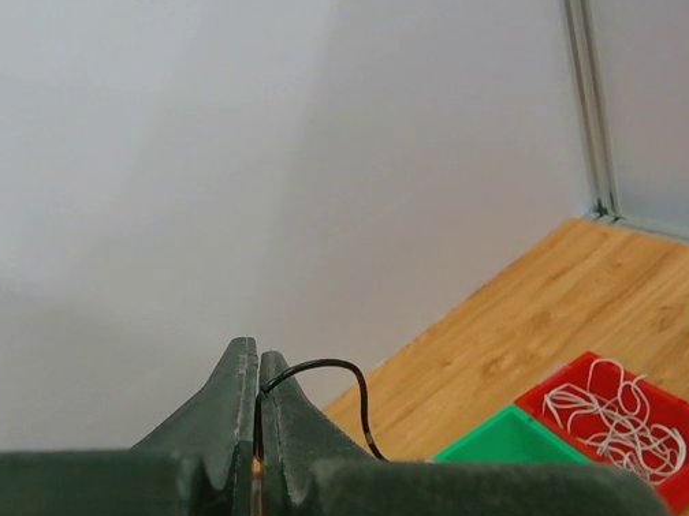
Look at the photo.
(1) What's the camera depth reading for the surface at x=51, y=503?
Solution: 3.0 cm.
(2) Check whether the distance from the camera to the surface at x=171, y=145 exceeds 30 cm.
Solution: Yes.
(3) Tell me the distance from the camera to the surface at x=73, y=430.
Solution: 72.4 cm.
(4) How far away from the viewer does the surface at x=238, y=187 sit?
Solution: 76.9 cm.
(5) From where this photo was taken, how far away is the surface at x=168, y=291?
Solution: 75.1 cm.
(6) Estimate how far from the lens the surface at x=264, y=17 is.
Solution: 73.1 cm.
(7) Report the depth value at the surface at x=264, y=309.
Solution: 83.9 cm.
(8) Using depth, how far is the surface at x=51, y=503 from the surface at x=264, y=17?
Solution: 77.1 cm.
